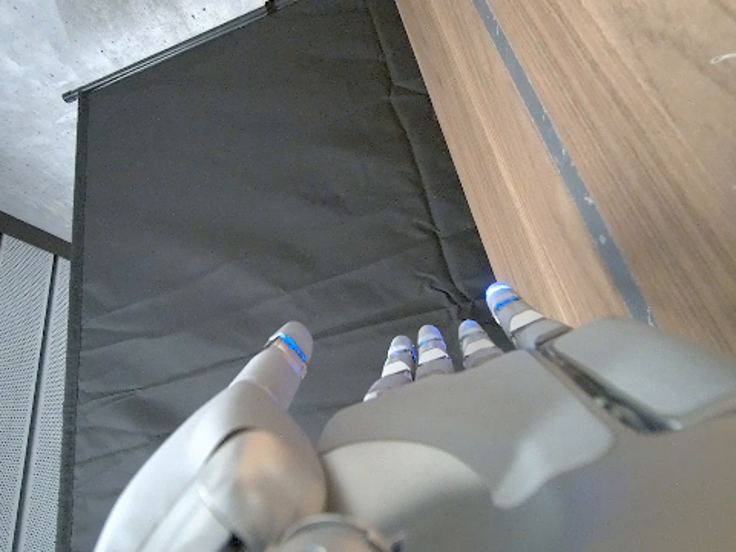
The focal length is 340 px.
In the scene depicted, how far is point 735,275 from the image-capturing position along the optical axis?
12.7 centimetres

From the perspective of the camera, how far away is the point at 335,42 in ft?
2.40

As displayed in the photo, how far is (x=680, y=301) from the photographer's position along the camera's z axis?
0.512 ft

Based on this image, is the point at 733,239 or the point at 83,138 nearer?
the point at 733,239

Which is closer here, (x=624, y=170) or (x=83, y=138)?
(x=624, y=170)

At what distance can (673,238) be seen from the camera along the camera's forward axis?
0.15 m

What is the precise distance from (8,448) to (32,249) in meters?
0.68

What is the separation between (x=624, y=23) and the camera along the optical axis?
0.15m

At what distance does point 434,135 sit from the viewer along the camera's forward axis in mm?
609

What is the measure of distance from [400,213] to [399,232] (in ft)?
0.10

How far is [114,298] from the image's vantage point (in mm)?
687

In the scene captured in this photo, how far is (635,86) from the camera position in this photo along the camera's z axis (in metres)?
0.15

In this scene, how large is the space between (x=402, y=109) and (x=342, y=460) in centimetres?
66.2

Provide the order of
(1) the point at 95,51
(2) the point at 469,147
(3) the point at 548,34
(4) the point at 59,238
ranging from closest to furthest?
1. (3) the point at 548,34
2. (2) the point at 469,147
3. (1) the point at 95,51
4. (4) the point at 59,238

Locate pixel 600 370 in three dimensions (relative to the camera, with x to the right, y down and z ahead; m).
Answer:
(0.044, 0.017, 0.065)

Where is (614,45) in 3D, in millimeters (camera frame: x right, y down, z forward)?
(109, -94, 159)

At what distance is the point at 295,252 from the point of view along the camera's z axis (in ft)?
2.00

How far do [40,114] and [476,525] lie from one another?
4.740 feet

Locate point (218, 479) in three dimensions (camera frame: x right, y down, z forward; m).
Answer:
(-0.022, 0.028, 0.049)

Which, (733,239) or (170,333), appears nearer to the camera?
(733,239)

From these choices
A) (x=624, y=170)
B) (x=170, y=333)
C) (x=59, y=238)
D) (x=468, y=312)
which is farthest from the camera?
(x=59, y=238)

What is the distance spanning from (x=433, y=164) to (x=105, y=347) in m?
0.71

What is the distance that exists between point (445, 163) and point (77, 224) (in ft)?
2.71
